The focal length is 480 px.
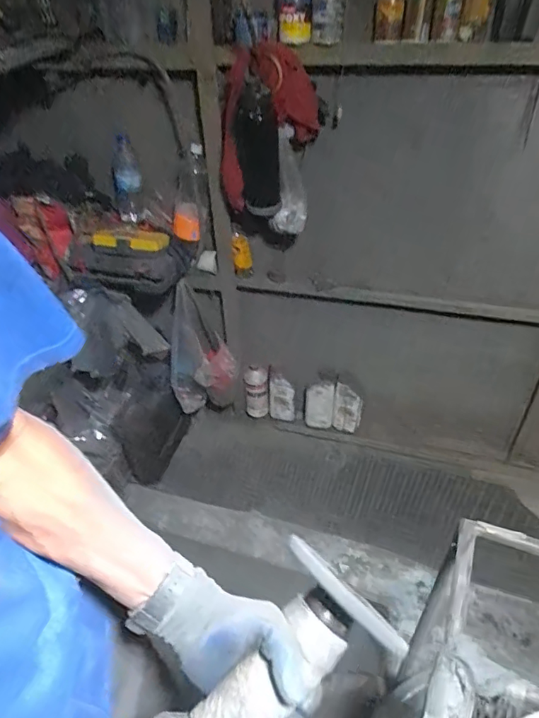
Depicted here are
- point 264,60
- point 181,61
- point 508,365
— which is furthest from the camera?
point 508,365

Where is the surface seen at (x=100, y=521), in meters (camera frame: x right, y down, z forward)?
(-0.144, 0.139, 0.413)

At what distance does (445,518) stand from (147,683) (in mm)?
1024

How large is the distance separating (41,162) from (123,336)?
20.32 inches

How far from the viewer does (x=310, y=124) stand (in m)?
1.091

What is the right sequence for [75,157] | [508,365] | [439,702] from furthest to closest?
1. [508,365]
2. [75,157]
3. [439,702]

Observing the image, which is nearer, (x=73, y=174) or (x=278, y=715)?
(x=278, y=715)

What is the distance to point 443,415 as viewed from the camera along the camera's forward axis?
5.139 feet

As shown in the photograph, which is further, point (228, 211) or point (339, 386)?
point (339, 386)

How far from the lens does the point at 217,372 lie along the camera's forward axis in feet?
4.753

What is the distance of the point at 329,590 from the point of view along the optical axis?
39.8 cm

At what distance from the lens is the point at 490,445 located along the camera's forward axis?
1.546 meters

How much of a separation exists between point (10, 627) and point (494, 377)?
4.664 feet

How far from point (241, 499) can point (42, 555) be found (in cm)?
114.4

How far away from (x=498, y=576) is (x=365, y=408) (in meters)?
0.615

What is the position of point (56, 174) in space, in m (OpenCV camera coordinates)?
(-0.555, -0.480, 1.267)

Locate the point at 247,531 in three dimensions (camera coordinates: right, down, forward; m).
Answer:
(-0.064, 0.496, 1.388)

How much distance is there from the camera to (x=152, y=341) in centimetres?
149.1

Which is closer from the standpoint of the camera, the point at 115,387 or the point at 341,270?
the point at 341,270

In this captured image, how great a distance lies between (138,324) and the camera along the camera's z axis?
1.475 metres

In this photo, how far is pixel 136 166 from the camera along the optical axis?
1287 mm

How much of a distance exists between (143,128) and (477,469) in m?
1.422

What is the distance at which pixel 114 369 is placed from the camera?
1522mm
